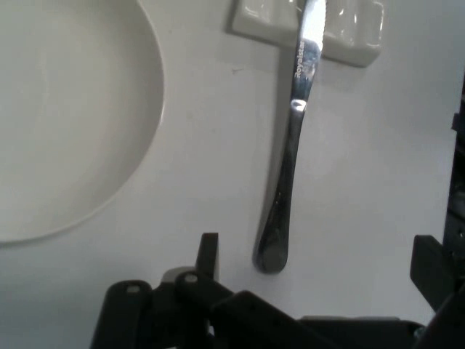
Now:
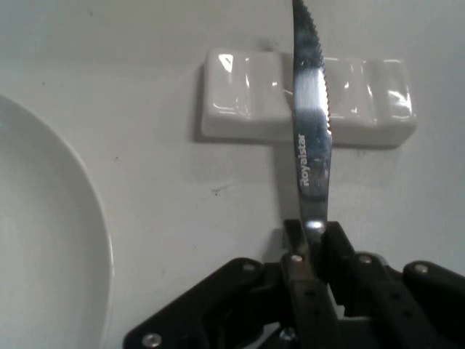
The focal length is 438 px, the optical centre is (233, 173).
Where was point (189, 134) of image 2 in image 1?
[223, 26]
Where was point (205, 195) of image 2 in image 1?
[226, 72]
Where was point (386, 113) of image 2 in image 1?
[362, 39]
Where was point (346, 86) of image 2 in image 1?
[341, 12]
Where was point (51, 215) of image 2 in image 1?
[125, 61]
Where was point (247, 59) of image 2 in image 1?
out of view
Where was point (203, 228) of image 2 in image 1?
[221, 94]
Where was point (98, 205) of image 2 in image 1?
[160, 59]
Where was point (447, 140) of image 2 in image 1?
[401, 69]
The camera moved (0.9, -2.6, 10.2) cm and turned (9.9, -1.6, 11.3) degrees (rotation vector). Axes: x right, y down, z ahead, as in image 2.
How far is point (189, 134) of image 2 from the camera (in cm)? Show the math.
In image 1: (223, 26)
Lens distortion: small
Without the rotation = (223, 26) rotated by (-9.9, 1.6, -11.3) degrees = (215, 109)
Shift in x = 215 − 189 = 26 px
Pixels from centre = 215 − 233 = -18 px
Depth = (focal length × move right − pixels from centre × move ahead) ÷ shift = (438 × 0.9 − (-18) × 10.2) ÷ 26 = (394.2 − (-183.6)) ÷ 26 = 577.8 ÷ 26 = 22.2 cm
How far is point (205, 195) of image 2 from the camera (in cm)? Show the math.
In image 1: (226, 72)
Lens distortion: small
Without the rotation = (226, 72) rotated by (-9.9, 1.6, -11.3) degrees = (226, 151)
Shift in y = 151 − 195 = -44 px
Pixels from centre = 151 − 173 = -22 px
Depth = (focal length × move down − pixels from centre × move ahead) ÷ shift = (438 × (-2.6) − (-22) × 10.2) ÷ (-44) = (-1138.8 − (-224.4)) ÷ (-44) = -914.4 ÷ (-44) = 20.8 cm
